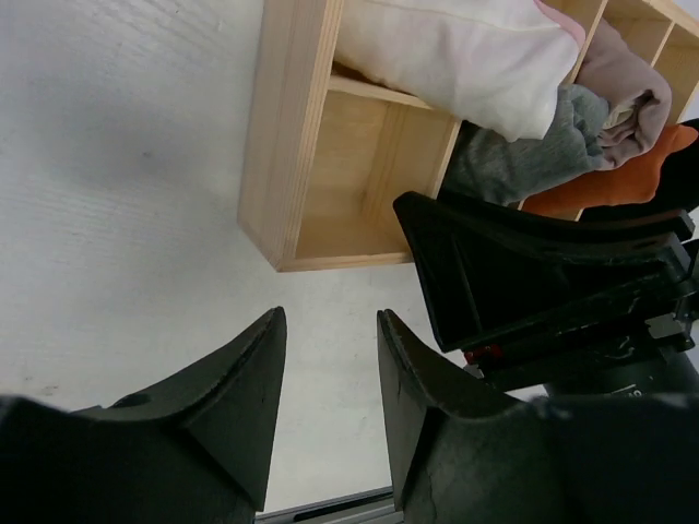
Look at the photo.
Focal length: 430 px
1. If I'm looking through this camera, how far away is the point at (288, 45) (millimeters)?
163
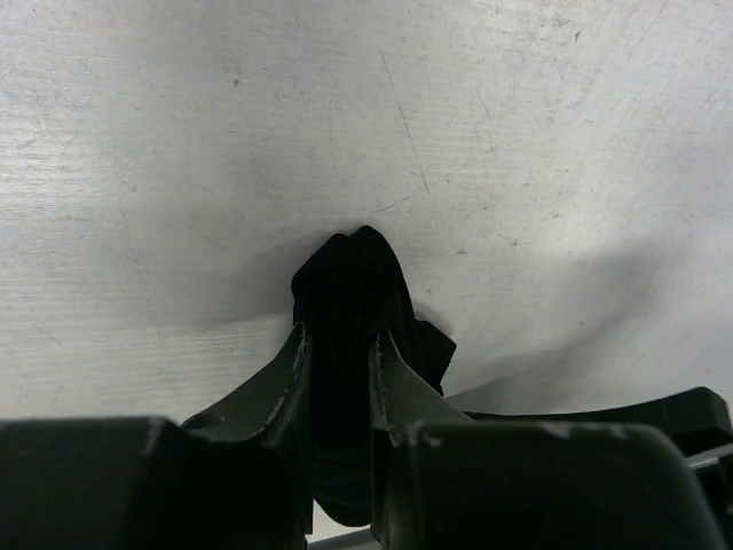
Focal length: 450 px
2. If I'm looking through this camera, how far away is the point at (509, 273) (millimeters)?
189
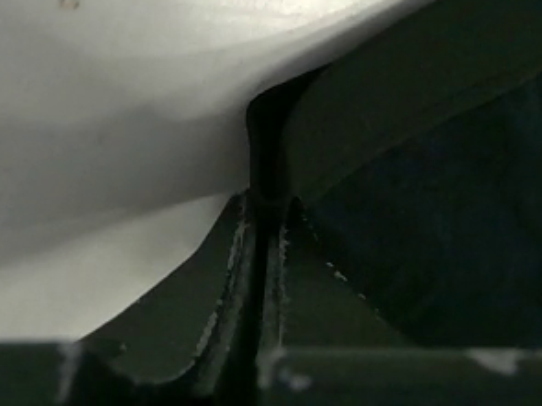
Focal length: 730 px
3. If I'm looking through this camera, how far away is the point at (158, 124) (millimeters)?
135
